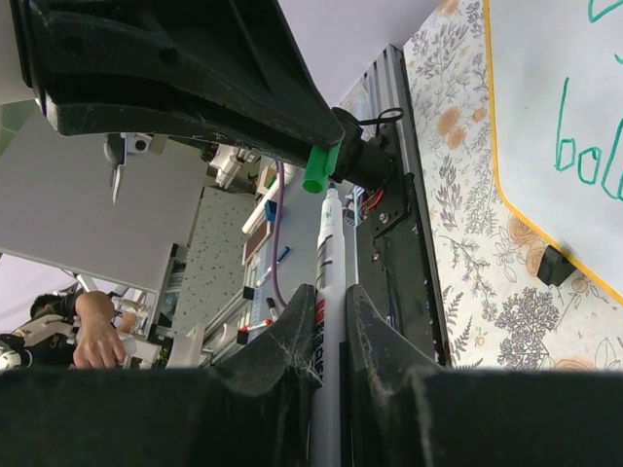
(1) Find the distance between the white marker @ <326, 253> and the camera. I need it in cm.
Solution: 14.7
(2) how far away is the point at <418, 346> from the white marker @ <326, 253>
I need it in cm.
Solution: 34.2
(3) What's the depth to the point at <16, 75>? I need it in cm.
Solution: 18.0
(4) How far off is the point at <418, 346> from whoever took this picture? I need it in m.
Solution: 0.449
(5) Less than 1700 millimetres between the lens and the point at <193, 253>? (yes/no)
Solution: No
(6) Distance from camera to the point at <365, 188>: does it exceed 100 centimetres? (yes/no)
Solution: No
